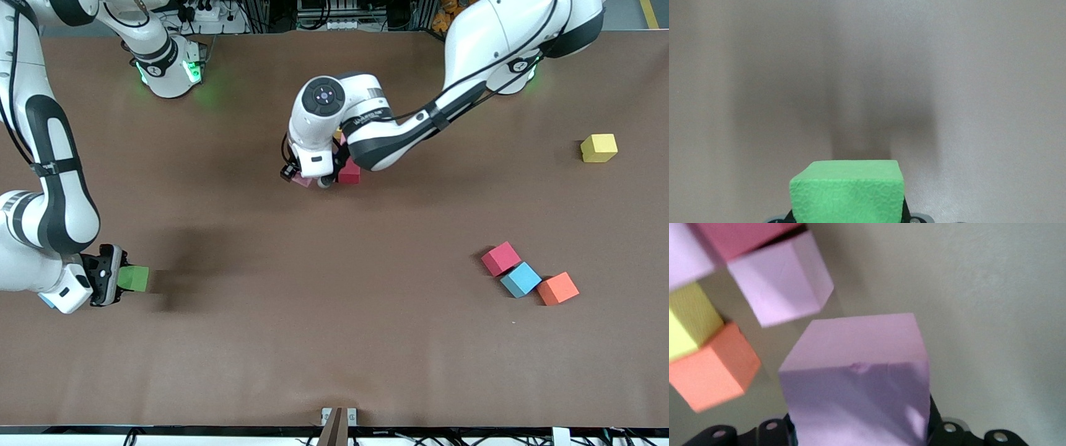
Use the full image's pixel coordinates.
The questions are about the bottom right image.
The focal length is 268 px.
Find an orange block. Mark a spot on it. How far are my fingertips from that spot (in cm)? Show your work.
Where the fingertips would meet: pixel (868, 409), depth ≈ 16.4 cm
Orange block: pixel (712, 367), depth ≈ 26.6 cm
Forward = object depth - fingertip depth = 26.6 - 16.4 = 10.2 cm
Right of the fingertips ≈ -16.4 cm
Down from the fingertips ≈ -0.3 cm
Distance = √(forward² + right² + down²) = √(10.2² + (-16.4)² + (-0.3)²) = 19.3 cm
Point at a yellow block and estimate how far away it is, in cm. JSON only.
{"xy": [687, 323], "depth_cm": 25.4}
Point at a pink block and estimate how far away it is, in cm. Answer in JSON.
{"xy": [859, 396], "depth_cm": 11.4}
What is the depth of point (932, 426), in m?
0.119
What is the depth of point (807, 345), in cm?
13.4
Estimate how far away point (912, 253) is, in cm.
26.9
